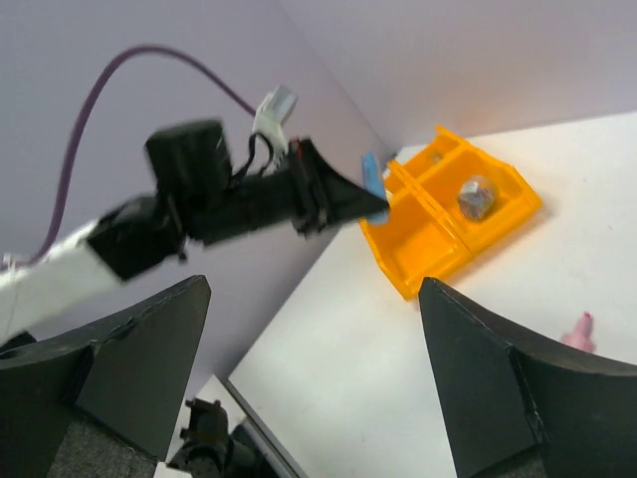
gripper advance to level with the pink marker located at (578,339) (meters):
0.10
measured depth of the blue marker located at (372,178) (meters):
0.45
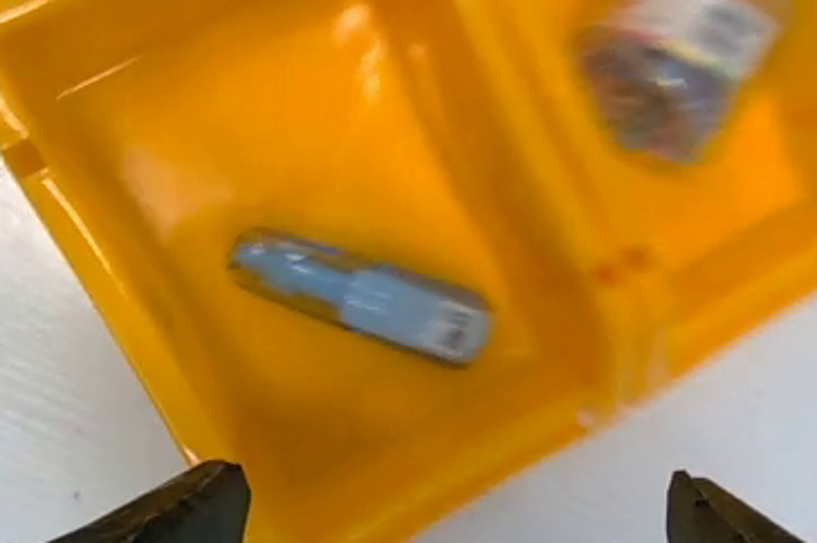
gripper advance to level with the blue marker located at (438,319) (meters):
0.12
